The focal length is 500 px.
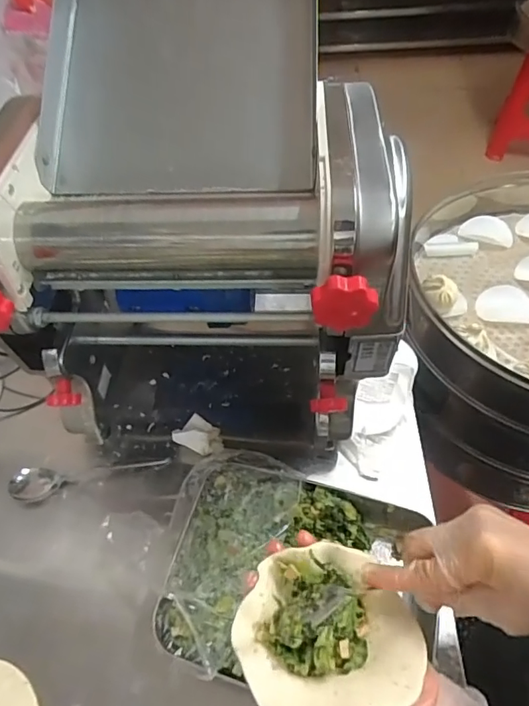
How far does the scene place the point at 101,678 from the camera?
484 millimetres

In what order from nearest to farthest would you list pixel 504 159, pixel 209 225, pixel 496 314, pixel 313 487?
pixel 209 225, pixel 313 487, pixel 496 314, pixel 504 159

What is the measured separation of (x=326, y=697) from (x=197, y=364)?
451mm

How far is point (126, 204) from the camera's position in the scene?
0.399 meters

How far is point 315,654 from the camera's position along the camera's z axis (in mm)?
319

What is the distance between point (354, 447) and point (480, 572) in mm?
292

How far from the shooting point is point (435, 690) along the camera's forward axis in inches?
12.60

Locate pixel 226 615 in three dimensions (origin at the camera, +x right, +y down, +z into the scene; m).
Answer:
(-0.036, 0.243, 0.472)

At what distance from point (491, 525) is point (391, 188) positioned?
0.237 meters

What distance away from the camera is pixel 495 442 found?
796 mm

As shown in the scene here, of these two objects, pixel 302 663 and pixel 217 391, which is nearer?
pixel 302 663

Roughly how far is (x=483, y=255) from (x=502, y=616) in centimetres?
74.1

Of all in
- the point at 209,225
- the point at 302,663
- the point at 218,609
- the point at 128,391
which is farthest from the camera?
the point at 128,391

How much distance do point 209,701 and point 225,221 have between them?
433 millimetres

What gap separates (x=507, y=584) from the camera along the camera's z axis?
1.042ft

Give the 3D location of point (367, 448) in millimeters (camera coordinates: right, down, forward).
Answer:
(124, 114, 613)

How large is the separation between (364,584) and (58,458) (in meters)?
0.637

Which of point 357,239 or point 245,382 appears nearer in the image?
point 357,239

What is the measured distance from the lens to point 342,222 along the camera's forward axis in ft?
1.189

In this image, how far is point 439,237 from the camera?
3.091ft

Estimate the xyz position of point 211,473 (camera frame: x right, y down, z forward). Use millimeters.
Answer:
(-60, 133, 560)

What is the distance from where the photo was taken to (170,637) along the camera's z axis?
466mm
